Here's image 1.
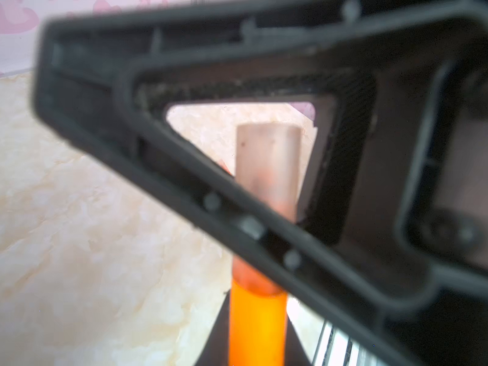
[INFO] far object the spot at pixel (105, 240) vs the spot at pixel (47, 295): spot at pixel (105, 240)
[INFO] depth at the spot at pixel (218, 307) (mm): 293
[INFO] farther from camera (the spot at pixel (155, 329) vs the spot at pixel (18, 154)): spot at pixel (18, 154)
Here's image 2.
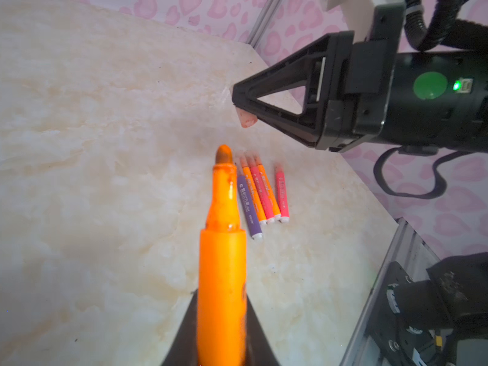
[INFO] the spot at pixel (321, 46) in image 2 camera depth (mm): 149
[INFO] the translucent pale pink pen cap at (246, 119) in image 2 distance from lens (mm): 191
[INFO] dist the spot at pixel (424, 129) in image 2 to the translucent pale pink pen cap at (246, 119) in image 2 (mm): 122
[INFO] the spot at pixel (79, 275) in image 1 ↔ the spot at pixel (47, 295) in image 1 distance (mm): 33
